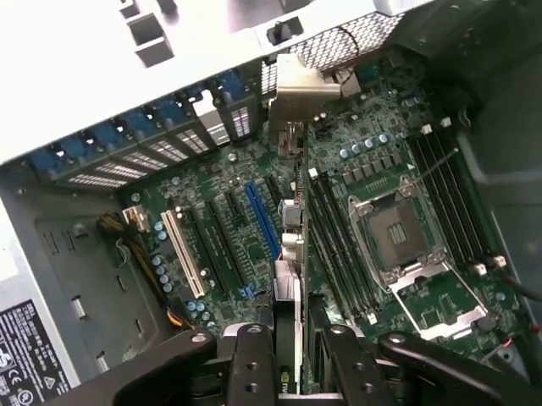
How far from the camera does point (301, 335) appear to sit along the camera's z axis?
0.132m

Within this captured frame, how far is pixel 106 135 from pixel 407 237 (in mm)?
276

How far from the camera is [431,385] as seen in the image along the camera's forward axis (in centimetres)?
9.0

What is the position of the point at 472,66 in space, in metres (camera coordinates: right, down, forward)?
(0.169, -0.118, 0.275)

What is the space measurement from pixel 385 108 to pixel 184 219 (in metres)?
0.225

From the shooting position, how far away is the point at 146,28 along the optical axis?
30.7cm

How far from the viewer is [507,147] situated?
278 millimetres

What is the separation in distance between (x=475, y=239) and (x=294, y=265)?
261mm

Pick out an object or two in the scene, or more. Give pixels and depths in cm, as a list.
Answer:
- gpu (288, 280): 14.6 cm
- empty silver processor socket (394, 233): 32.8 cm
- green motherboard (221, 181): 32.3 cm

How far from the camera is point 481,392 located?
76 mm

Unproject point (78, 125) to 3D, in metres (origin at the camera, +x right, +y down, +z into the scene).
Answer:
(-0.100, -0.043, 0.172)

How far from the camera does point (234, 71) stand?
196 mm

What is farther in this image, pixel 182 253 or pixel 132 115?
pixel 182 253

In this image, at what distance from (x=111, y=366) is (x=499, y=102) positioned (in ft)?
1.138

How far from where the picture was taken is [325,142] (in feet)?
1.069

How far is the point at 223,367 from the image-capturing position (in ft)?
0.319

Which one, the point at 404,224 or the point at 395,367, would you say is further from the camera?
the point at 404,224

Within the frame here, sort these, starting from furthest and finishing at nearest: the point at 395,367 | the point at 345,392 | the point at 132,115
the point at 132,115 > the point at 395,367 > the point at 345,392
